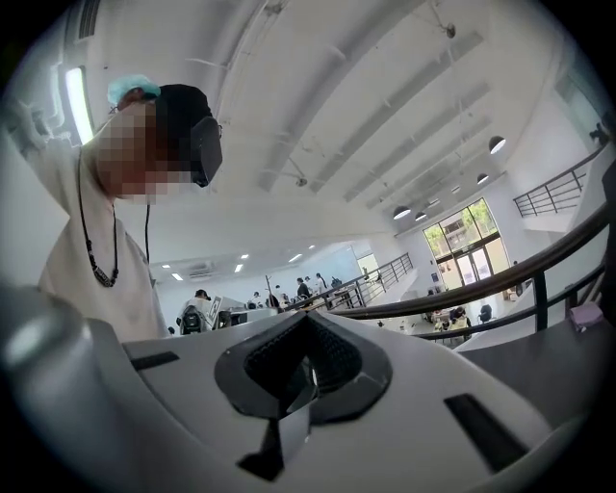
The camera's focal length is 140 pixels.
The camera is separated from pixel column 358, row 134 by 204 centimeters.
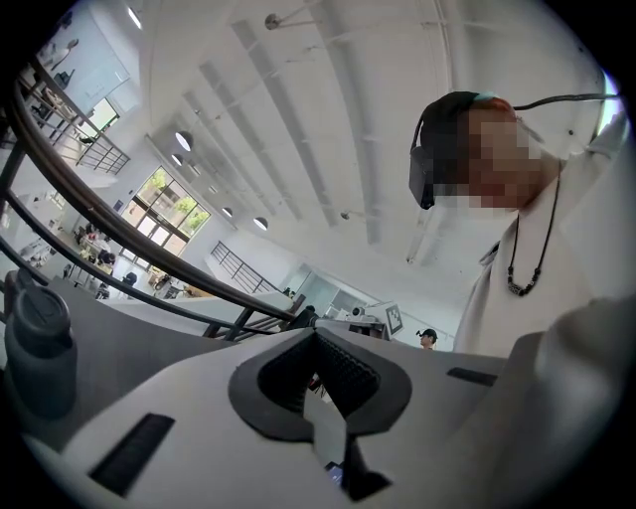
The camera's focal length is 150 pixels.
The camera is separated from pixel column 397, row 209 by 228 centimeters.
